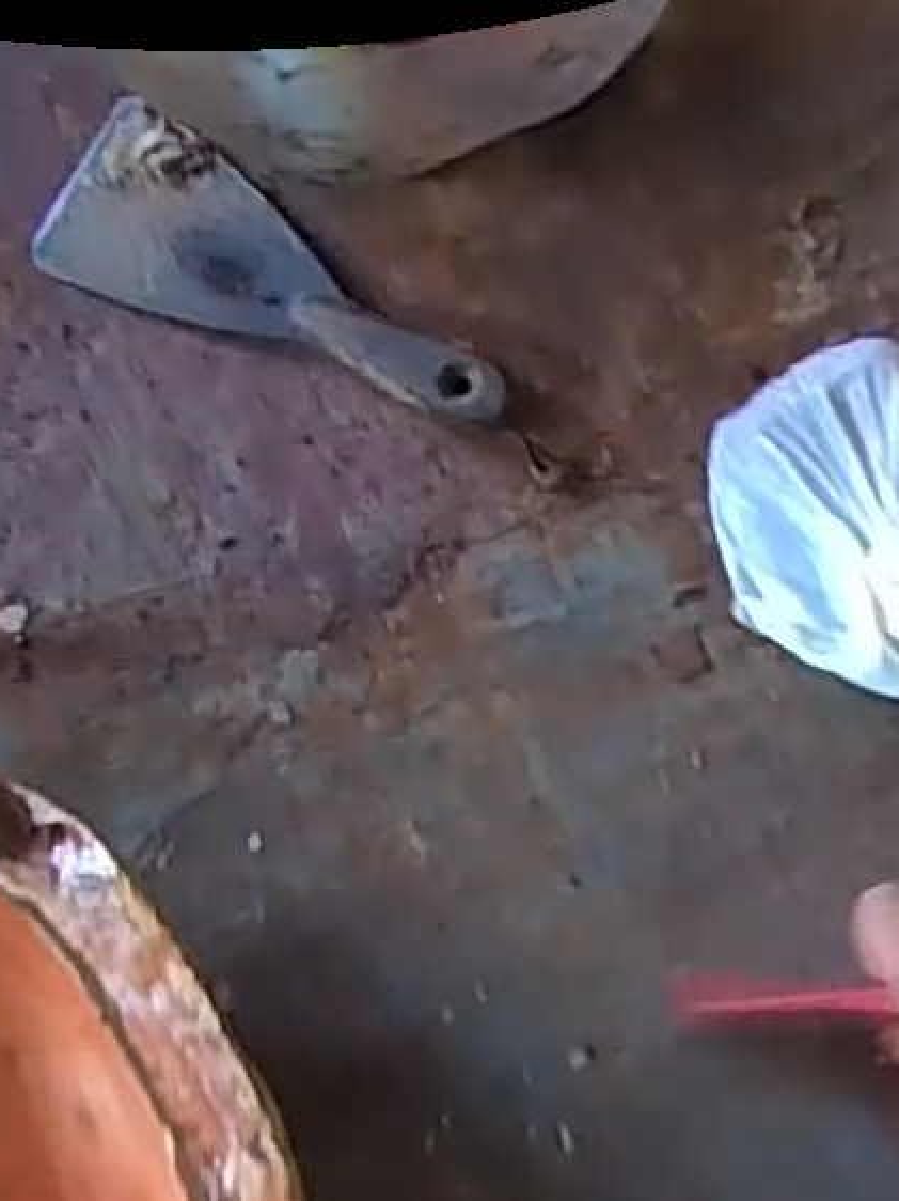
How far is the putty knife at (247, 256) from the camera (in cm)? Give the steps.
Edge pixels: (80, 158), (496, 420)
Real span across the view ≈ 18.2 cm
Span in the image = √((496 − 80)² + (420 − 158)²) = 492 px
Focal length ≈ 1420 px
Distance from the camera = focal length × real span ÷ span in the image = 1420 × 18.2 ÷ 492 = 52.5 cm
